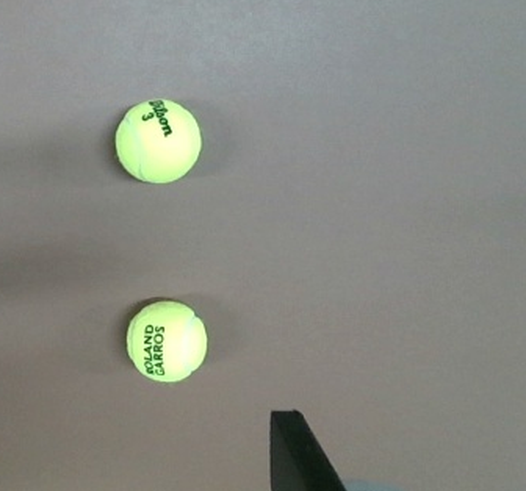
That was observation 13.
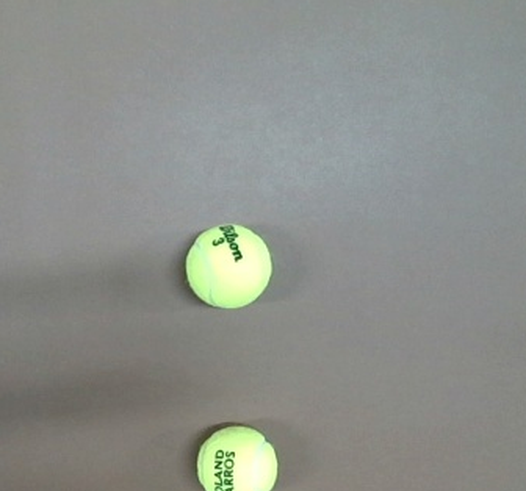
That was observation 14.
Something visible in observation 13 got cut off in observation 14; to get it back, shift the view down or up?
down
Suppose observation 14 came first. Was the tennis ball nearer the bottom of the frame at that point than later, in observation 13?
yes
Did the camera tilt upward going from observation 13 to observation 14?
yes
